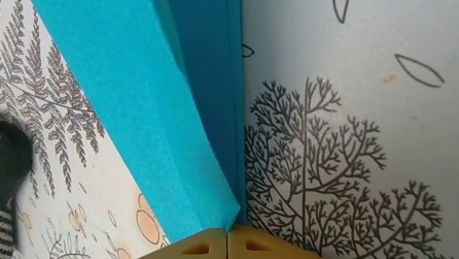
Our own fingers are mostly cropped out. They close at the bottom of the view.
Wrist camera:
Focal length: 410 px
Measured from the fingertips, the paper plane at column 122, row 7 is 60 mm away.
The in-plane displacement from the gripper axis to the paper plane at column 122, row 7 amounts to 24 mm left and 50 mm up.
